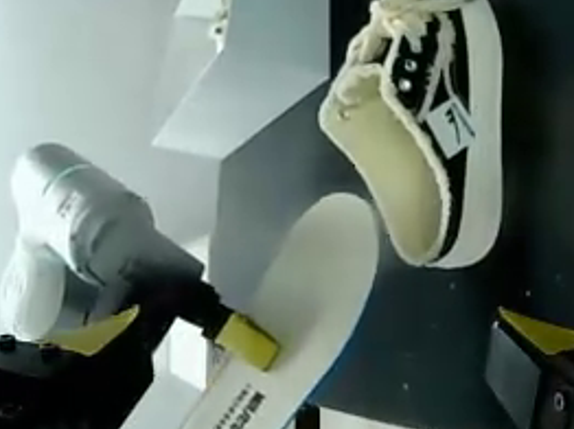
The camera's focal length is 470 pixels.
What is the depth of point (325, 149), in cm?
54.5
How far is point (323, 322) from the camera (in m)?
0.278
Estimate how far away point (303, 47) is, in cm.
56.5
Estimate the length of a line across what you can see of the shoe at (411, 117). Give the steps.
Real size ~ 13.5 cm
Edge pixels: (320, 117), (500, 117)
Apparent size = 500 - 320 = 180 px
